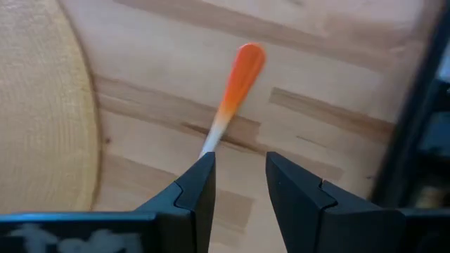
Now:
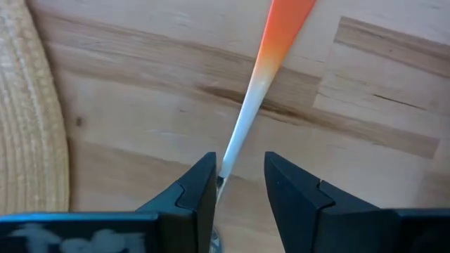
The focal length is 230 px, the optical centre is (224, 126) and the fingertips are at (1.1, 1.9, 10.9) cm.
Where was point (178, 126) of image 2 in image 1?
[169, 148]
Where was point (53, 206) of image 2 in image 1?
[83, 197]
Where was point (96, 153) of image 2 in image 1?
[116, 161]
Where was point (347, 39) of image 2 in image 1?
[277, 101]
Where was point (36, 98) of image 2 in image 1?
[85, 125]
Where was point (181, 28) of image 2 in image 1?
[175, 89]
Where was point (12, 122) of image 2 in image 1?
[67, 138]
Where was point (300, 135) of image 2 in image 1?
[247, 159]
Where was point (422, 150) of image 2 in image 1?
[332, 175]
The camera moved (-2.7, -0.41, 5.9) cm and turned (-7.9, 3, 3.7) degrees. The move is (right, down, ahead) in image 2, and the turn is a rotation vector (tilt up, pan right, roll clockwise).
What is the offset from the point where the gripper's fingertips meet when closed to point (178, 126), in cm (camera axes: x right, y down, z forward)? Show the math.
Match in image 1: (169, 148)
Lens distortion: small
Without the rotation = (169, 148) rotated by (7.9, -3, -3.7) degrees = (157, 120)
Disparity in x = 157 - 178 = -21 px
Pixels from centre = 157 - 224 = -67 px
Depth = (focal length * move right - pixels from centre * move ahead) / disparity = (230 * (-2.7) - (-67) * 5.9) / (-21) = (-621 - (-395.3)) / (-21) = -225.7 / (-21) = 10.7 cm
Right of the camera = (x - centre x) * depth / focal length = (178 - 224) * 10.7 / 230 = -2.1 cm
Down from the camera = (y - centre y) * depth / focal length = (126 - 126) * 10.7 / 230 = 0.0 cm
From the fingertips = (right, down, depth) - fingertips = (-2.1, 0.0, 10.7) - (1.1, 1.9, 10.9) = (-3.2, -1.9, -0.2) cm
Between the fingers? maybe
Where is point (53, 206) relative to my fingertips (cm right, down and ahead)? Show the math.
Match in image 1: (83, 197)
Lens distortion: small
Without the rotation = (83, 197) rotated by (7.9, -3, -3.7) degrees = (75, 174)
Disparity in y = 174 - 206 = -32 px
Pixels from centre = 174 - 126 = 48 px
Depth = (focal length * move down - pixels from centre * move ahead) / disparity = (230 * (-0.41) - 48 * 5.9) / (-32) = (-94.3 - 283.2) / (-32) = -377.5 / (-32) = 11.8 cm
Right of the camera ≈ -8.9 cm
Down from the camera ≈ 4.2 cm
From the fingertips = (right, down, depth) - fingertips = (-8.9, 4.2, 11.8) - (1.1, 1.9, 10.9) = (-10.0, 2.3, 0.9) cm
Between the fingers? no
